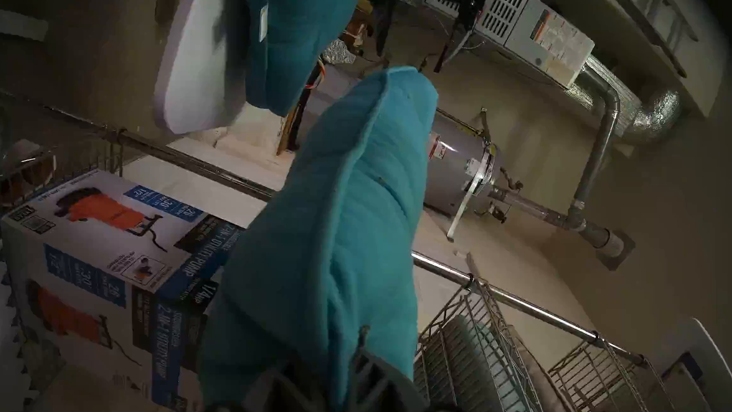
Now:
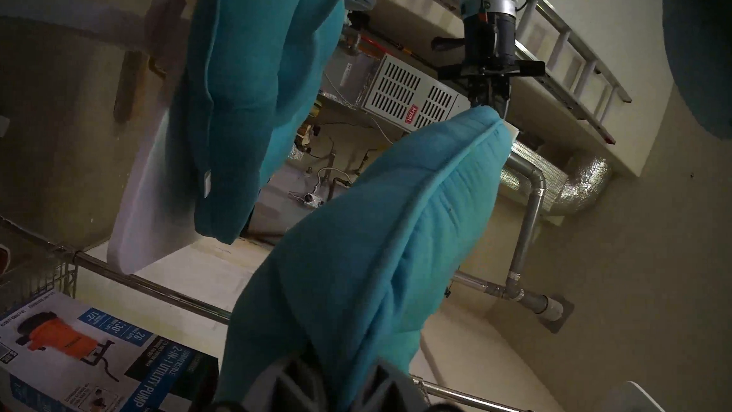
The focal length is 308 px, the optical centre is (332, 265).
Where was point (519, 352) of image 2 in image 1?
[572, 287]
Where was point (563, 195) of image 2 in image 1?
[636, 122]
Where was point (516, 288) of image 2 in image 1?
[579, 217]
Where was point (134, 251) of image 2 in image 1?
[181, 107]
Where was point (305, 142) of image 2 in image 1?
[357, 43]
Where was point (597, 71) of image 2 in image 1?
[666, 2]
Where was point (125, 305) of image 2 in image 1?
hidden
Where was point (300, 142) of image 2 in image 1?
[352, 42]
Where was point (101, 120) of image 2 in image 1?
[143, 22]
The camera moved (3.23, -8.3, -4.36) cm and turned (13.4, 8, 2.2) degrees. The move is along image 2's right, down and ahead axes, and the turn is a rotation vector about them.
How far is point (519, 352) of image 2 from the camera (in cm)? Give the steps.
Match in image 1: (572, 287)
Lens distortion: too large to triangulate
Depth by eye ≈ 258.3 cm
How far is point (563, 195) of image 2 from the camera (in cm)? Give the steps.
Match in image 1: (636, 122)
Lens distortion: too large to triangulate
Depth by eye ≈ 223.1 cm
